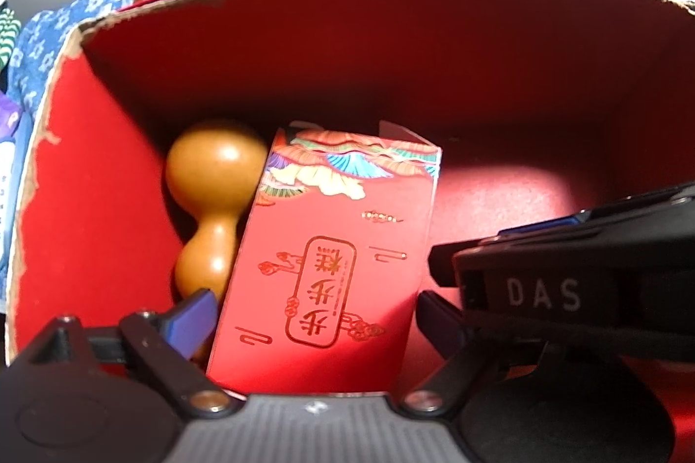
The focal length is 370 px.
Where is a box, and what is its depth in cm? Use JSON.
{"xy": [548, 77], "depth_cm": 15.2}
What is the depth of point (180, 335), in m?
0.107
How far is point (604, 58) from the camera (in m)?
0.129
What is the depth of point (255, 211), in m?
0.164
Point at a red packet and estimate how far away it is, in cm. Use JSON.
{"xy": [331, 266], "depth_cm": 15.1}
